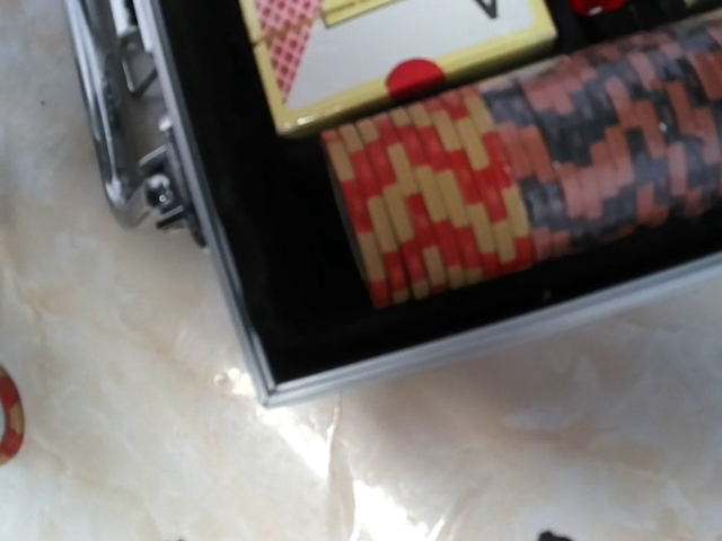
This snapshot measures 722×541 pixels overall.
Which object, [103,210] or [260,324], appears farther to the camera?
[103,210]

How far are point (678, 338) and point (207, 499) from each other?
139mm

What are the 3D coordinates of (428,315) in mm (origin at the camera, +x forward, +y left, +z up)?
(119, -15, -9)

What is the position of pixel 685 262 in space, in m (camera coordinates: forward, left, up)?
(0.103, -0.064, 0.002)

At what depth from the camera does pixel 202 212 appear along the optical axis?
0.403 feet

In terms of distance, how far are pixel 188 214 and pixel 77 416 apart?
0.091 meters

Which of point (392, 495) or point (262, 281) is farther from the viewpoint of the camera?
point (392, 495)

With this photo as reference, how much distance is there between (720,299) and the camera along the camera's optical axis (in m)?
0.130

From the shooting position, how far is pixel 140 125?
0.162 meters

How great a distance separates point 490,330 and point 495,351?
0.114ft

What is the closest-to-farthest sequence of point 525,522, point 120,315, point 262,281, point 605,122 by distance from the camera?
point 605,122
point 262,281
point 525,522
point 120,315

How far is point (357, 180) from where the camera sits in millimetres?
104

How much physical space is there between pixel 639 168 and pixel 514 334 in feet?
0.127

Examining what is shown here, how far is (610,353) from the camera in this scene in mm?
137

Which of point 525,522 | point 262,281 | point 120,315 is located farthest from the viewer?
point 120,315

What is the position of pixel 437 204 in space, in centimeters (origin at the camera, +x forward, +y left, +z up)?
(10.1, -1.4, 1.2)

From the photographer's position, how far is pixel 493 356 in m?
0.143

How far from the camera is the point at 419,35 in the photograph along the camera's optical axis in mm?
119

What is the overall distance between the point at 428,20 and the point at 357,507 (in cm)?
12.5

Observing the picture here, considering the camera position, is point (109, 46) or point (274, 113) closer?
point (274, 113)

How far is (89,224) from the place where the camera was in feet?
0.550

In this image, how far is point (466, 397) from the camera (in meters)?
0.145

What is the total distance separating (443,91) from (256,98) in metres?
0.043
